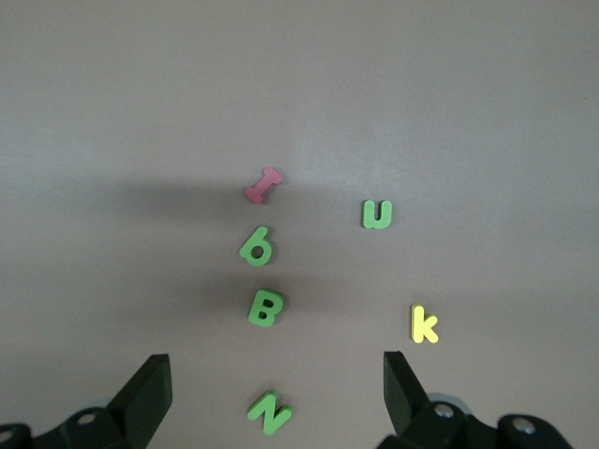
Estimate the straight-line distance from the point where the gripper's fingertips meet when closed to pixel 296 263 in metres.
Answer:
0.156

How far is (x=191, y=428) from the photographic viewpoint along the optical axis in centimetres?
33.2

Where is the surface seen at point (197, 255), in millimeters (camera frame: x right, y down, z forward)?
(-91, 26, 316)

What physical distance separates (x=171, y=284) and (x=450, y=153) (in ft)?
0.876

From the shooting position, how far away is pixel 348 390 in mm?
329

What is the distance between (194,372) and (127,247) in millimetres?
127

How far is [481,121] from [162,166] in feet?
0.897

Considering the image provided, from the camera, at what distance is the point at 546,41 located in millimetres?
297

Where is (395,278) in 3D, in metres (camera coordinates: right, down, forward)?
(0.083, 0.046, 0.318)

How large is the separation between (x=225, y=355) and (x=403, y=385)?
240mm

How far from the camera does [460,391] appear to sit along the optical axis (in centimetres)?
32.8

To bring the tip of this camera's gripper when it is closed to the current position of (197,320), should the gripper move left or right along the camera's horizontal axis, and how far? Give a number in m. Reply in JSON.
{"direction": "left", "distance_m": 0.082}

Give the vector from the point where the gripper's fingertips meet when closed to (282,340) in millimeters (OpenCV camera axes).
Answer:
(-6, 42, 160)

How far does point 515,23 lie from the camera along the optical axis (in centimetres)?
29.6

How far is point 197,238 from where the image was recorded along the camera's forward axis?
31.4 centimetres

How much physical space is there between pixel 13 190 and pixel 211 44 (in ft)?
0.694

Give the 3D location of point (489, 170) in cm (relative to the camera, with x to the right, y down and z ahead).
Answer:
(16.1, -4.7, 30.8)

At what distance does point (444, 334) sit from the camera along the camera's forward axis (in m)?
0.323

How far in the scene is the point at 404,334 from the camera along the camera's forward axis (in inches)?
12.73

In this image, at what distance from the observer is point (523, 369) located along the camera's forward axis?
0.326 m

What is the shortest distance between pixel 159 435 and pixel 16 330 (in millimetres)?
160

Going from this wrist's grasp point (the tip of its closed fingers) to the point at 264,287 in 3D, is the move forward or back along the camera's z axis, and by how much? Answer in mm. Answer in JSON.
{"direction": "forward", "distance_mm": 155}
